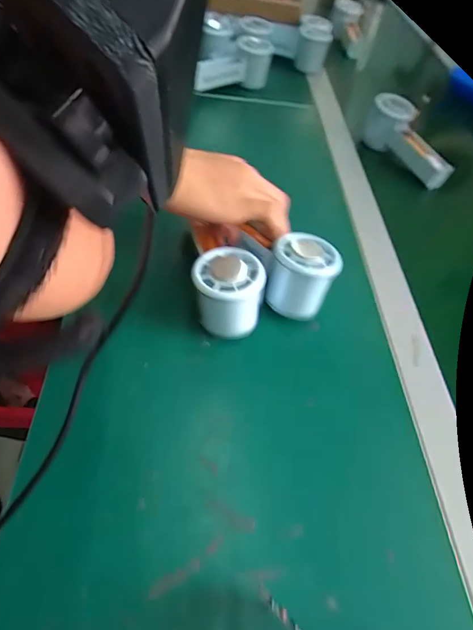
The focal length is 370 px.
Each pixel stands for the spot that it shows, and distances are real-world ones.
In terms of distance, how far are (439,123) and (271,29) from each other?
453mm

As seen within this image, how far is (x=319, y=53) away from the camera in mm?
639

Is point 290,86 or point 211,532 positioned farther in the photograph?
point 290,86

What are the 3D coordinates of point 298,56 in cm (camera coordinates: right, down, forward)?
(11.1, -46.2, 65.3)

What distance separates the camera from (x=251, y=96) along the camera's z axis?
0.59 m

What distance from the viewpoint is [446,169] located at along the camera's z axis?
0.49m

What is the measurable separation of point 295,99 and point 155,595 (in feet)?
2.10

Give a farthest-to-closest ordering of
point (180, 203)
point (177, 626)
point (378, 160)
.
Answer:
point (378, 160) > point (180, 203) > point (177, 626)

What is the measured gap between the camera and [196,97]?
1.963 ft

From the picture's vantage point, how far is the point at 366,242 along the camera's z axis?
2.146 ft

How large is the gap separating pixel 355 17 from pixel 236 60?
1.217ft

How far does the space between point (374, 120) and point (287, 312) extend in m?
0.36

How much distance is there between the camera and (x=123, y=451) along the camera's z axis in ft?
0.85

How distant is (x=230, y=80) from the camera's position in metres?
0.58

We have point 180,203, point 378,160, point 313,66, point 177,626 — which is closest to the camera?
point 177,626

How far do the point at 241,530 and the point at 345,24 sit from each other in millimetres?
912

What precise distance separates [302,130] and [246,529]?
55.0 cm

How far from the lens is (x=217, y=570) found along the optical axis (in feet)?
0.76

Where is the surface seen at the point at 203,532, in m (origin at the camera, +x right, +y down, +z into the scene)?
(-0.022, 0.142, 0.240)

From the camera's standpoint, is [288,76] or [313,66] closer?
[288,76]

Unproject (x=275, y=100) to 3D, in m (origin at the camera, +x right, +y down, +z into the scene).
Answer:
(0.064, -0.346, 0.591)

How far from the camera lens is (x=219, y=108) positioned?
23.90 inches

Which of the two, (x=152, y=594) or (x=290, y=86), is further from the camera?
(x=290, y=86)
